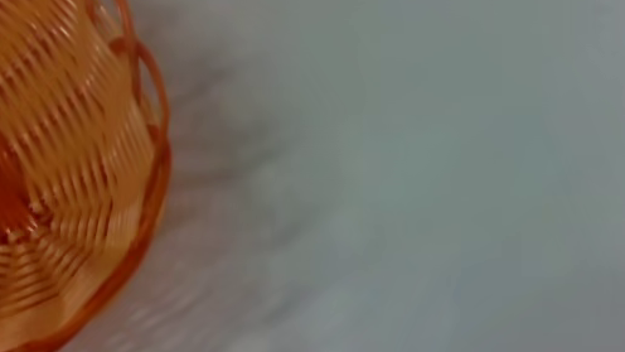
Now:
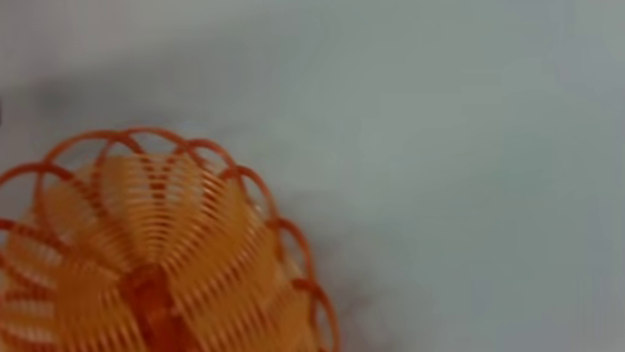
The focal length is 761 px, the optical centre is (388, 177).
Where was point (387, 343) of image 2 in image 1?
[253, 125]
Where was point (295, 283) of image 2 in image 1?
[113, 45]
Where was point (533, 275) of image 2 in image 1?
[434, 32]
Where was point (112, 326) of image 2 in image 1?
out of view
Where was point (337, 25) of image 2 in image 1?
out of view
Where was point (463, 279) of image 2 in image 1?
[347, 43]
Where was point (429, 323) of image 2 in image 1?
[305, 98]
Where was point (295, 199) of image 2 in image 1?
out of view
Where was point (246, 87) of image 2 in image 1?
out of view
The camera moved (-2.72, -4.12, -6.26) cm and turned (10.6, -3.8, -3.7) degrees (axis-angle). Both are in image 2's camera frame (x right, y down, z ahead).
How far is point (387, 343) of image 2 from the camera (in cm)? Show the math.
Match in image 1: (253, 125)
Lens distortion: small
Without the rotation = (253, 125) rotated by (-10.6, 3.8, 3.7) degrees = (303, 259)
Shift in x = 303 - 387 = -84 px
Pixels from centre = 303 - 388 = -85 px
Depth = (focal length × move right - pixels from centre × move ahead) / shift = (761 × (-2.72) - (-85) × (-6.26)) / (-84) = (-2069.92 - 532.1) / (-84) = -2602.02 / (-84) = 31.0 cm
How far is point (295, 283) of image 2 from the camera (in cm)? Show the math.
Match in image 1: (113, 45)
Lens distortion: small
Without the rotation = (113, 45) rotated by (-10.6, 3.8, 3.7) degrees = (177, 173)
Shift in x = 177 - 295 = -118 px
Pixels from centre = 177 - 388 = -211 px
Depth = (focal length × move right - pixels from centre × move ahead) / shift = (761 × (-2.72) - (-211) × (-6.26)) / (-118) = (-2069.92 - 1320.86) / (-118) = -3390.78 / (-118) = 28.7 cm
